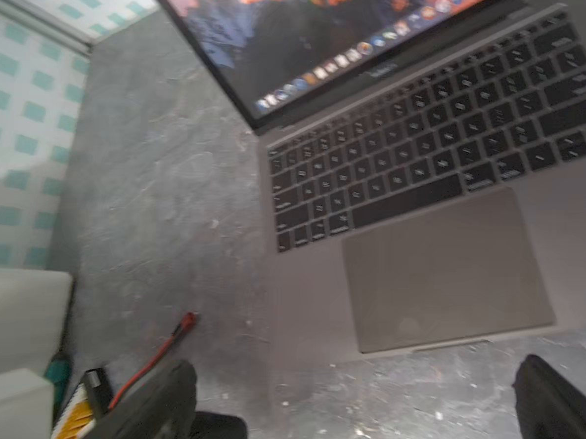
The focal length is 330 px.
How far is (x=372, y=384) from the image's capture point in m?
0.257

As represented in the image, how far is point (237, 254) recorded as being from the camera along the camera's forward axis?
367 millimetres

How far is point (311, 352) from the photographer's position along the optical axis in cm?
29.5

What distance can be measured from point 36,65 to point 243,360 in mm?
683

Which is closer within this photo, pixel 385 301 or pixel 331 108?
pixel 385 301

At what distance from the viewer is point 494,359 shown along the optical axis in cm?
20.7

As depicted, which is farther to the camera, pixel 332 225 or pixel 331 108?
pixel 331 108

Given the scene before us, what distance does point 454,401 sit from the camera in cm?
21.9

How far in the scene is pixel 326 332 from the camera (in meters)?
0.288

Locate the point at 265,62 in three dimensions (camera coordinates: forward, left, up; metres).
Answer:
(0.313, 0.023, 0.138)

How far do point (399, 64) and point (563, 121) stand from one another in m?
0.140

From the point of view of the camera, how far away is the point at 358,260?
28.0cm

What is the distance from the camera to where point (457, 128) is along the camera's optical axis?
0.237 metres

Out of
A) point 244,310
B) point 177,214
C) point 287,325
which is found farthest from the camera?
point 177,214

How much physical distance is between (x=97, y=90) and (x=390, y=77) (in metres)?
0.567

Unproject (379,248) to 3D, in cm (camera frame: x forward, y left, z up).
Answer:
(26.9, -7.3, -2.2)

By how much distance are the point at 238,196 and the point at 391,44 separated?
0.710 ft

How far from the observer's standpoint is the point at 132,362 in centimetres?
44.2

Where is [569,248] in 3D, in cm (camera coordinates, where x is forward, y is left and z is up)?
(18.7, -17.9, -1.8)

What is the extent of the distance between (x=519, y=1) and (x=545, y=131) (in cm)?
10.5

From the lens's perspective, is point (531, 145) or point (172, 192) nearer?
point (531, 145)

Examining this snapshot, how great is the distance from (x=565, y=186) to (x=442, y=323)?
0.123 metres

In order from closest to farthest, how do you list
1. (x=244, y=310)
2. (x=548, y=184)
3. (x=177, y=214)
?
(x=548, y=184) → (x=244, y=310) → (x=177, y=214)
